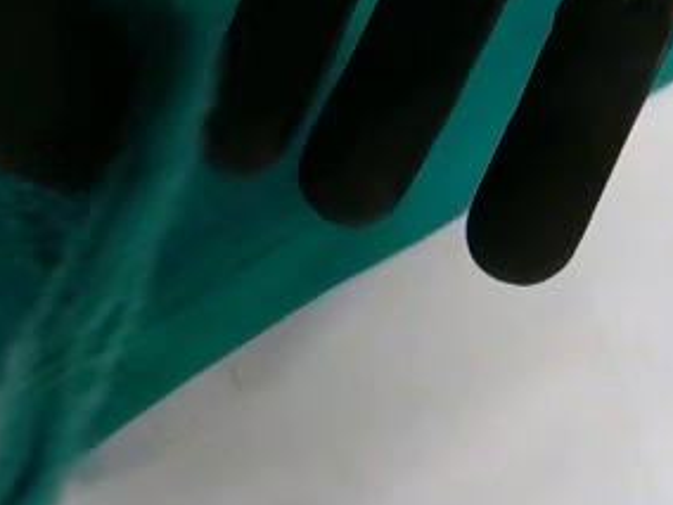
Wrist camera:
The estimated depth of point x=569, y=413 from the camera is 246 millimetres.
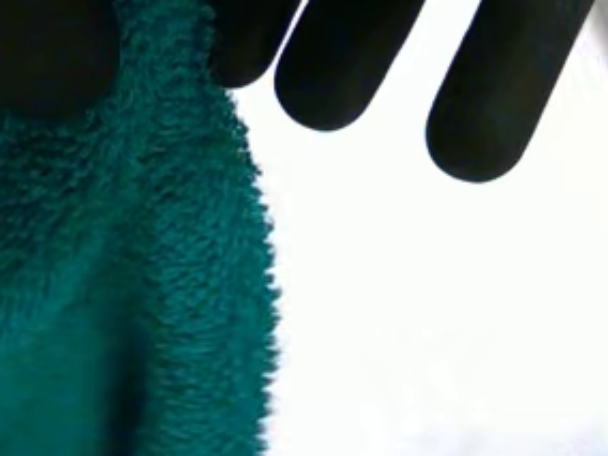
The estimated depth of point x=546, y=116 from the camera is 564 millimetres.
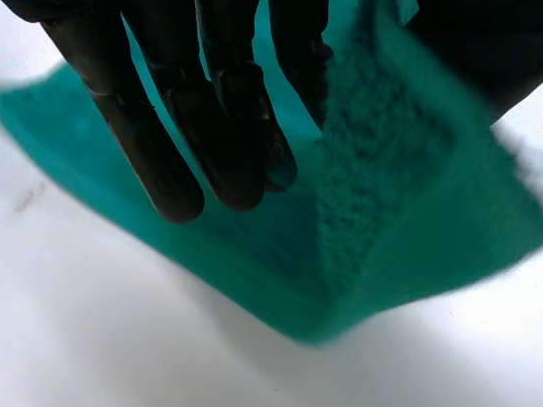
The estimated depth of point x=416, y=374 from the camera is 206 millimetres.
